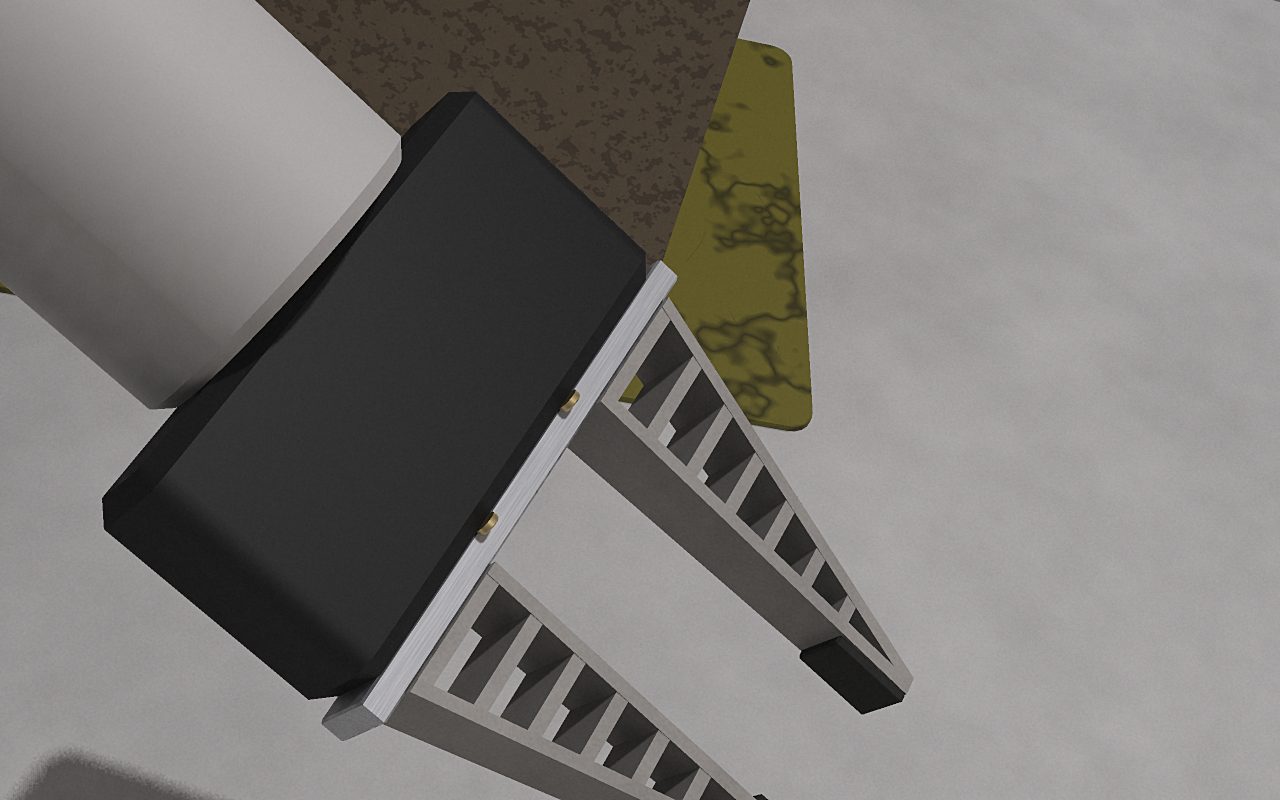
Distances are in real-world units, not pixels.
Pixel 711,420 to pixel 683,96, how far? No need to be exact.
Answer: Roughly 7 inches in a straight line.
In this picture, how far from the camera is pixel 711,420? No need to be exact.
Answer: 17 inches, roughly.
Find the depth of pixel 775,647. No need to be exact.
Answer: Roughly 24 inches.
